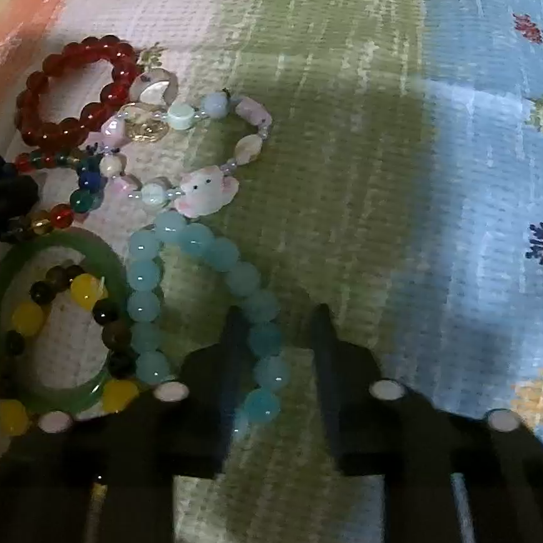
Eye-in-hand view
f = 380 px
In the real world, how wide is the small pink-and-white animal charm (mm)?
About 19 millimeters.
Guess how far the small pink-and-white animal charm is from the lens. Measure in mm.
138 millimeters.
